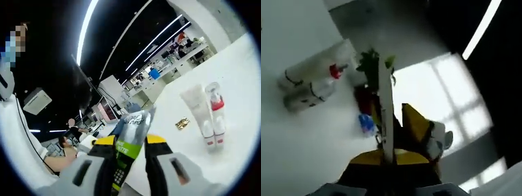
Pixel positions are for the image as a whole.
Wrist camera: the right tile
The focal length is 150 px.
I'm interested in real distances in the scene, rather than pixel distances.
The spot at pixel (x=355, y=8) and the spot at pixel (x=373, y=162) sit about one hundred forty-three inches from each other.
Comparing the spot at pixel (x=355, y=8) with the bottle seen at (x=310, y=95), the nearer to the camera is the bottle seen at (x=310, y=95).
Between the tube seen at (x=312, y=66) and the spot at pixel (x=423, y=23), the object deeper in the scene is the spot at pixel (x=423, y=23).
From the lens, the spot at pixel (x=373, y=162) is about four inches away.
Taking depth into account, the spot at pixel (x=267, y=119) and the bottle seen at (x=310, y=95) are four inches apart.
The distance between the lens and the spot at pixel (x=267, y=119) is seven inches.
